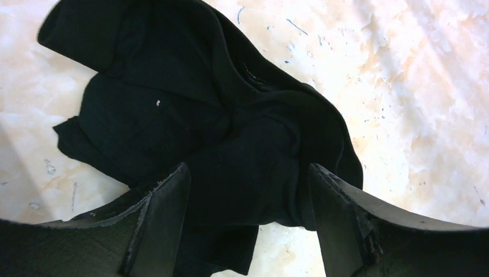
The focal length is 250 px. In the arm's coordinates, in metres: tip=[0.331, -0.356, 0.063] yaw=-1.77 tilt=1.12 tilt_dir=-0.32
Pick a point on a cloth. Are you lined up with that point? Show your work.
Cloth: pixel (191, 102)
Going straight down, the gripper lands at: (242, 173)
Offset right in the picture ≈ -0.036 m
Offset up in the picture ≈ 0.048 m
Picture right, in the arm's axes = (cos(yaw), sin(yaw)) = (cos(-1.77), sin(-1.77)) = (-0.198, -0.980)
Picture up, in the arm's axes = (-sin(yaw), cos(yaw)) = (0.980, -0.198)
Move = offset right · picture right + offset up · picture up = -0.036 · (-0.198, -0.980) + 0.048 · (0.980, -0.198) = (0.054, 0.026) m
New position = tip + move = (0.331, -0.356) + (0.054, 0.026) = (0.385, -0.330) m
Distance to move = √(0.054² + 0.026²) = 0.060 m
Lined up (within 0.02 m)? 0.060 ≥ 0.02, so no
